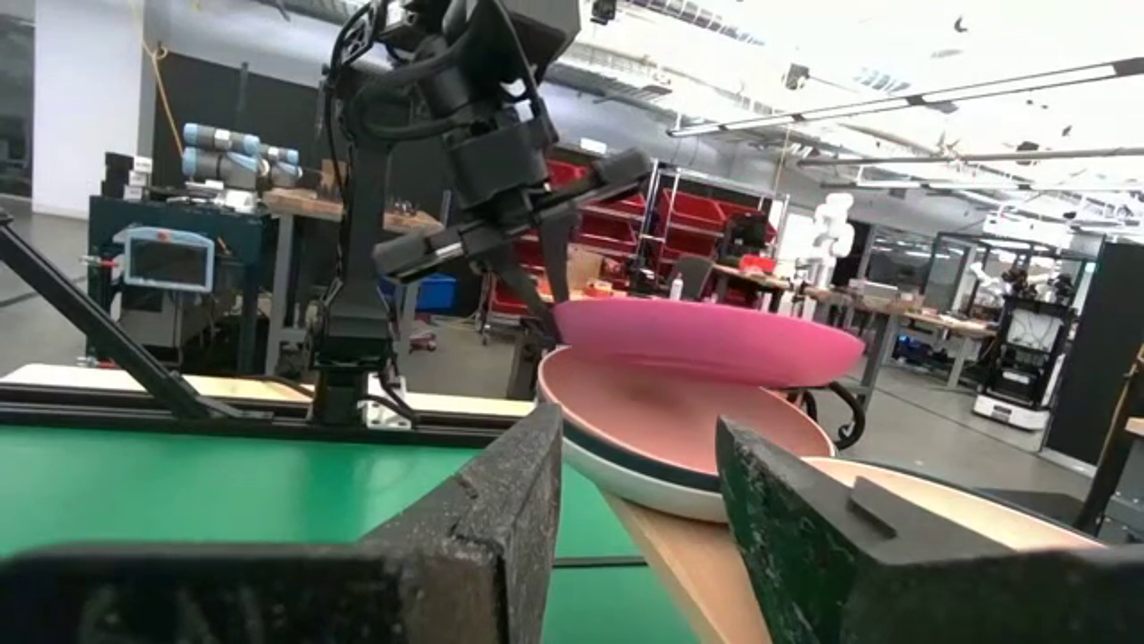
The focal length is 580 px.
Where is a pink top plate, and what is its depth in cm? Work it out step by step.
Position in the image: (708, 340)
Opposite edges: (557, 319), (856, 362)
Size in pixels = √((856 − 557)² + (362 − 319)²) = 302 px
Physical size ≈ 16.8 cm
Depth = focal length × physical size / size in pixels = 580 × 16.8 / 302 = 32.3 cm
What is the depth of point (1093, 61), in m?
3.860
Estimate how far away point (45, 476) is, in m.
0.465
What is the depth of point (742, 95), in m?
4.740
